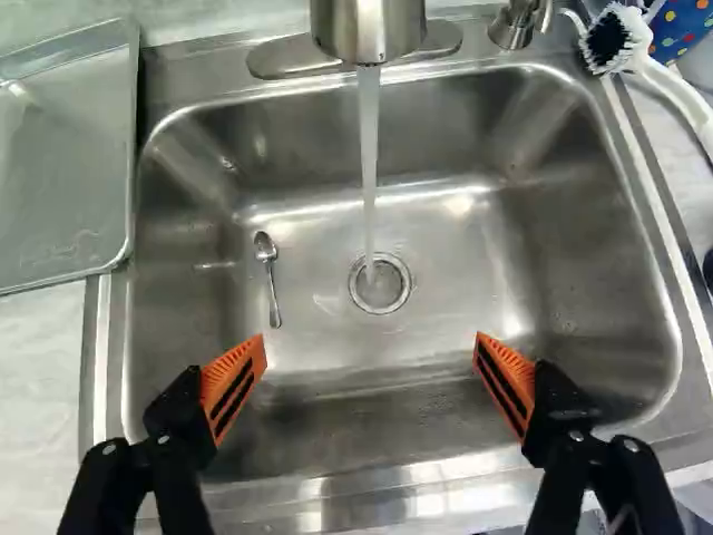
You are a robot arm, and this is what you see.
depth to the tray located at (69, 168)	0.299m.
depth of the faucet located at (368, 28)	0.105m.
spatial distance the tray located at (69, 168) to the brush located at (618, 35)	0.634m.
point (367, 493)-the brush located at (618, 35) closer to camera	Point (367, 493).
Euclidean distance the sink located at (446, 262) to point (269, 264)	0.322m.
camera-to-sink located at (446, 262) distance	0.484m.
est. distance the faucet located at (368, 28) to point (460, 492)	0.328m.
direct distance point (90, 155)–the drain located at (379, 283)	0.420m.
